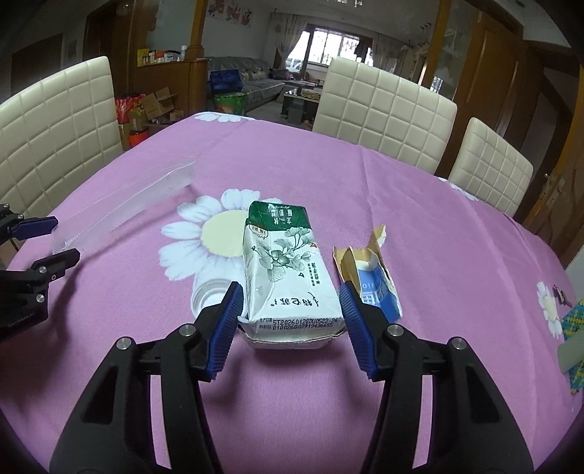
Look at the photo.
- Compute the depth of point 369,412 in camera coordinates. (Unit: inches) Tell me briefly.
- About 4.2 inches.
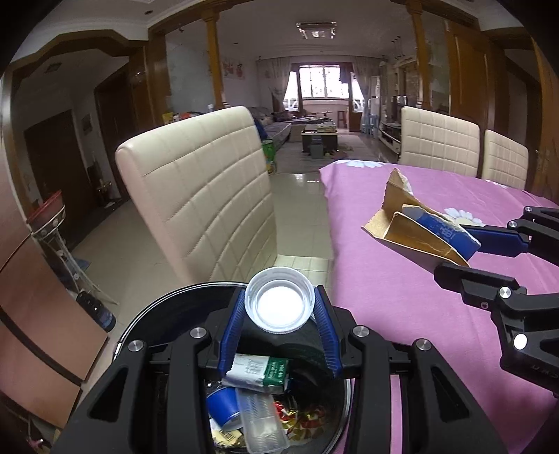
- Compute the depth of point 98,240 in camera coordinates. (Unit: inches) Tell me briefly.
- About 76.0 inches.
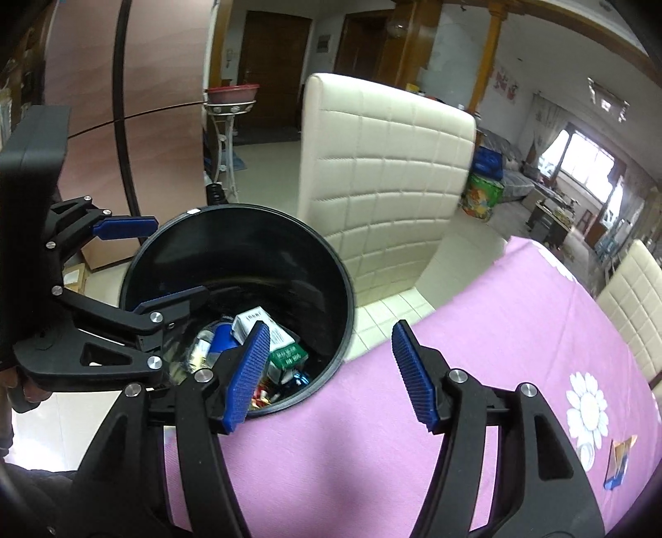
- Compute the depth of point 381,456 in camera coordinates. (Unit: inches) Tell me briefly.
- About 5.5 inches.
